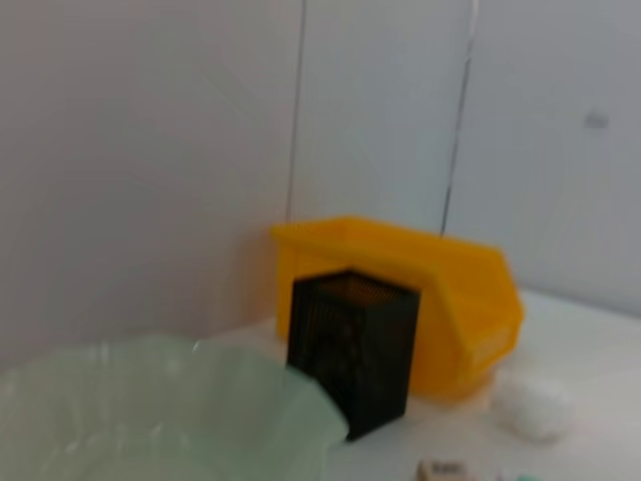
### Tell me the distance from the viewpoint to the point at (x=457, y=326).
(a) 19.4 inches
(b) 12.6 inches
(a) 19.4 inches

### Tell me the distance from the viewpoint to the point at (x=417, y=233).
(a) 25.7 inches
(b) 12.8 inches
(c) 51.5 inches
(a) 25.7 inches

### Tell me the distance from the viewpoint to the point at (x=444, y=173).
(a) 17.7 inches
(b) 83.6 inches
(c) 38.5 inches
(c) 38.5 inches

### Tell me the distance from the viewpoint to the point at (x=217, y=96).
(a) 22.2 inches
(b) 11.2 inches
(a) 22.2 inches

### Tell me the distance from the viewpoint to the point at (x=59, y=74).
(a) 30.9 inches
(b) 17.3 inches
(b) 17.3 inches

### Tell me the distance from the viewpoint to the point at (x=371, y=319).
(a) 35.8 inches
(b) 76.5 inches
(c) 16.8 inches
(c) 16.8 inches

